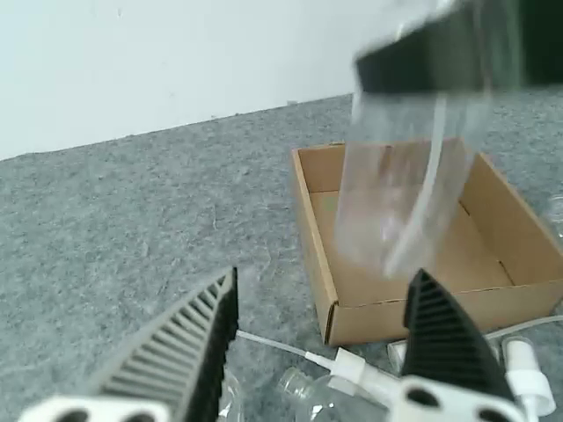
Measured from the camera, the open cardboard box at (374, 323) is 261 mm away.
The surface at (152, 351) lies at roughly 88 mm from the camera.
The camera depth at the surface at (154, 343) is 90 mm.
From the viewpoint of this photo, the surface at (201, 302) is 105 mm away.
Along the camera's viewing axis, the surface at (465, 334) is 92 mm out.
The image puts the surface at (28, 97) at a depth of 449 mm.
